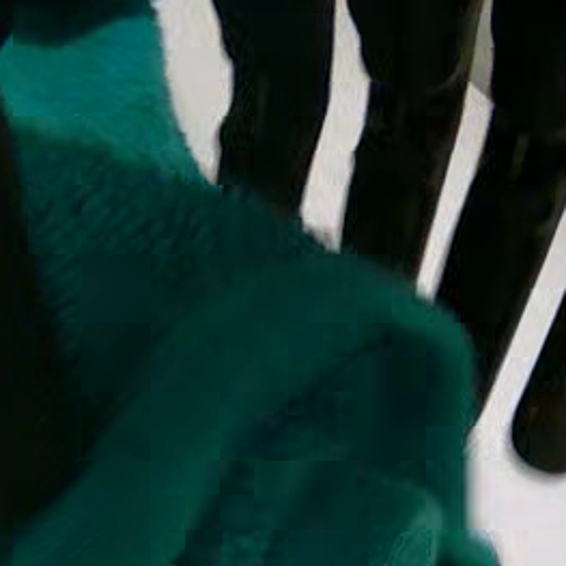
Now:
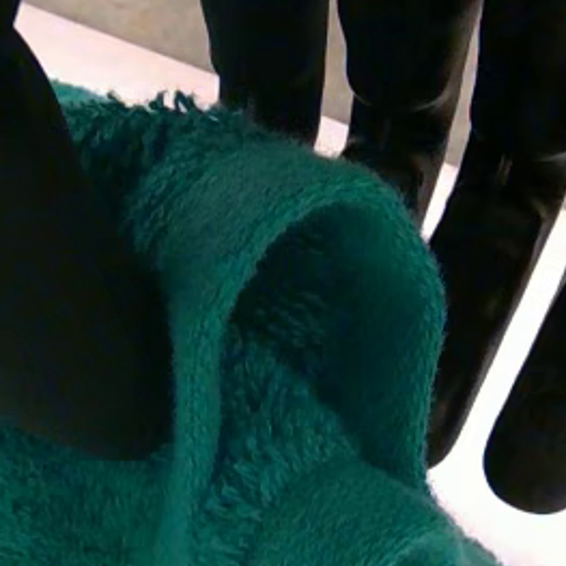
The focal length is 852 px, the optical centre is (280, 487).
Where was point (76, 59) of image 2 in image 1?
out of view
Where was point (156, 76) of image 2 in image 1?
out of view
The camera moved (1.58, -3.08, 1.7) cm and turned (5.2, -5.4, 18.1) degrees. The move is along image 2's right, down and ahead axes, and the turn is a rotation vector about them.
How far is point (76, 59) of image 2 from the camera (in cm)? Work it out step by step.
In image 1: out of view, so can't triangulate
Depth by eye ≈ 60.4 cm
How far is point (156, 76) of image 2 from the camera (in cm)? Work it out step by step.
In image 1: out of view, so can't triangulate
Depth by eye ≈ 61.6 cm
